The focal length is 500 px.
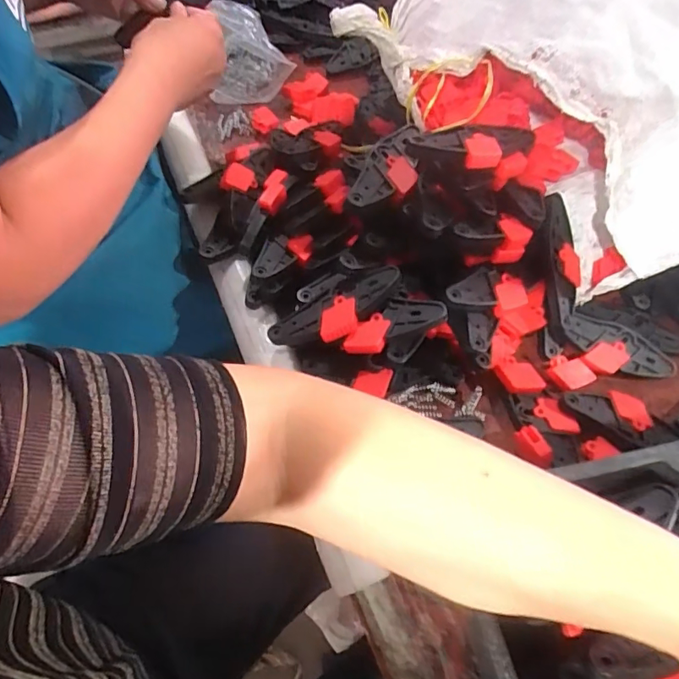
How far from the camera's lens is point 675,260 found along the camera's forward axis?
0.456 m

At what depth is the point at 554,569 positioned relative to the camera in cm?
20.4

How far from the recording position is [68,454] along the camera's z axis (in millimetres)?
182

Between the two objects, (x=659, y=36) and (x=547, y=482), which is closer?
(x=547, y=482)

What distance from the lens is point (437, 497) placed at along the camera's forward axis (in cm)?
22.1

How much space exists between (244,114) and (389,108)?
0.600 ft

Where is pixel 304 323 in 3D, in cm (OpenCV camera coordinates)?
(-3.1, -1.3, 44.6)

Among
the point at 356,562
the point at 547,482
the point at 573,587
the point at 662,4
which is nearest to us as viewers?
the point at 573,587

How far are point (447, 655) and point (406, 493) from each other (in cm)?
21.4

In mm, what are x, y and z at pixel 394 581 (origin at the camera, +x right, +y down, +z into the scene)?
(43, 188, 376)

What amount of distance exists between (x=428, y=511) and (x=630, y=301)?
419 mm

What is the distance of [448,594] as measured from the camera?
0.764 ft

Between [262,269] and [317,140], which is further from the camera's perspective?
[317,140]

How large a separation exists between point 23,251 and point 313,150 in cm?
32.5

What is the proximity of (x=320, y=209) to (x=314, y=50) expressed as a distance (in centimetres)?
37.0

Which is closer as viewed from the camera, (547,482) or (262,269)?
(547,482)

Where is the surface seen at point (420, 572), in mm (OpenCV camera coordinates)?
(39, 111, 231)

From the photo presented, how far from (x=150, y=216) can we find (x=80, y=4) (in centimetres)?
21.7

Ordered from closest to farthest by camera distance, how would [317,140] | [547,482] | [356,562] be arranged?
[547,482], [356,562], [317,140]

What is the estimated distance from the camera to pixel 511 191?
45.7 centimetres

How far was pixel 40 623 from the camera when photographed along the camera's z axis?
0.685 feet

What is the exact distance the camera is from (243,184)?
1.725 ft

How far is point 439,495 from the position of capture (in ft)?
0.724
